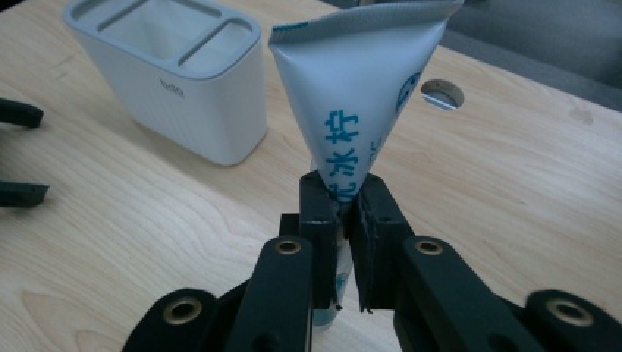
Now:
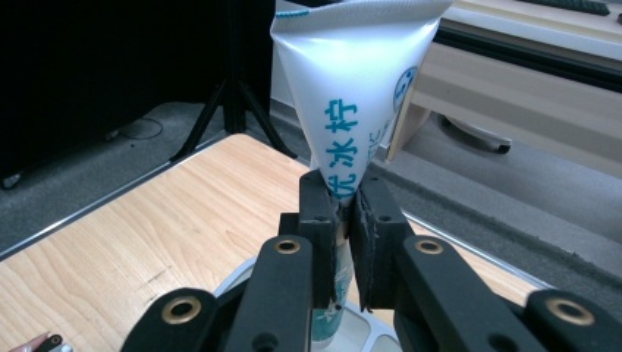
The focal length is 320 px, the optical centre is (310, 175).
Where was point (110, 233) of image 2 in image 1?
[16, 30]
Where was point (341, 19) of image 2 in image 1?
moved
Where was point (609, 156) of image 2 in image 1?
out of view
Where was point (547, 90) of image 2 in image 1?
out of view
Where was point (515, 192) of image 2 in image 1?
[492, 37]
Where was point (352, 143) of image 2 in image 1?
moved
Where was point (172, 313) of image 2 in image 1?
on the gripper
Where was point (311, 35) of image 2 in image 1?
moved
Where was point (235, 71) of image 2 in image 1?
out of view
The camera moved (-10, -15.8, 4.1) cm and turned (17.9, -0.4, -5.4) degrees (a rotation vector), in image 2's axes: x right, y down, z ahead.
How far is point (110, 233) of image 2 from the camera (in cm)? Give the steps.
In image 1: (16, 30)
Lens distortion: small
With the camera's turn undone = (16, 30) rotated by (-17.9, 0.4, 5.4) degrees = (56, 116)
Disparity in y = 116 - 233 = -117 px
Pixels from centre = 116 - 175 = -59 px
Depth = (focal length · move down - pixels from centre · move ahead) / disparity = (320 · (-15.8) - (-59) · 4.1) / (-117) = (-5056 - (-241.9)) / (-117) = -4814.1 / (-117) = 41.1 cm
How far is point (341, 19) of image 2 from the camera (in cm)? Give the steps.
In image 1: it moved, so can't triangulate
Estimated depth ≈ 6.9 cm
